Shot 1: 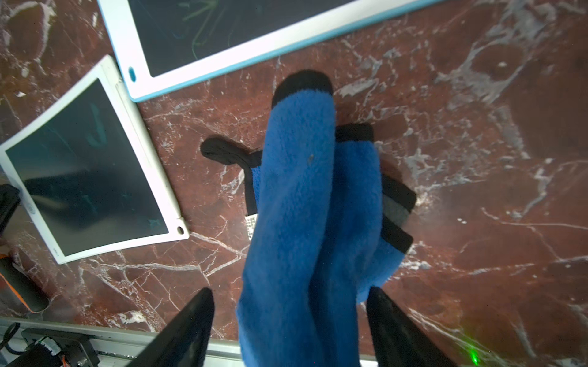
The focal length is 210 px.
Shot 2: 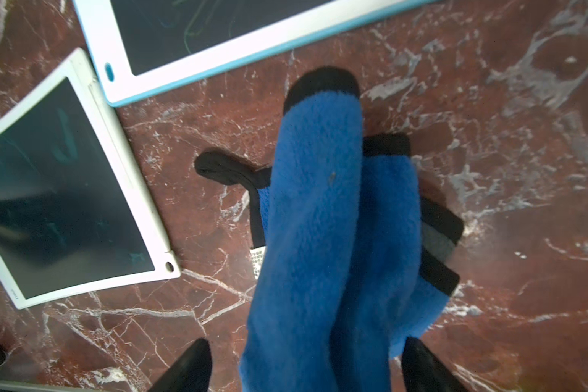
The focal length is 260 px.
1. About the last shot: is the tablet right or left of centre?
left
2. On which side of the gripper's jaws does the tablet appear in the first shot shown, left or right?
left
